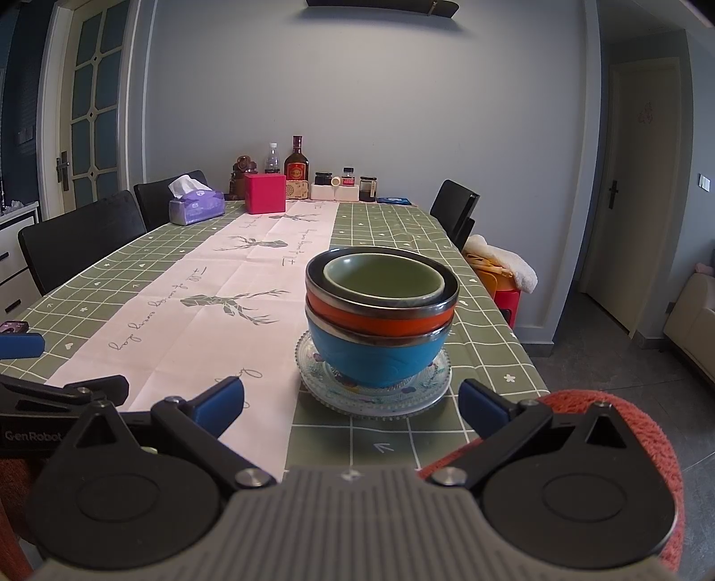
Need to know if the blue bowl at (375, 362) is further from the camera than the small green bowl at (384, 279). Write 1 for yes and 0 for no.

0

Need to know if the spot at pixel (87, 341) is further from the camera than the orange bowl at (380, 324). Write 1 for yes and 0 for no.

1

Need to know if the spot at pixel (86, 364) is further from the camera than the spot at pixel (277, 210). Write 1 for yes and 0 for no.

0

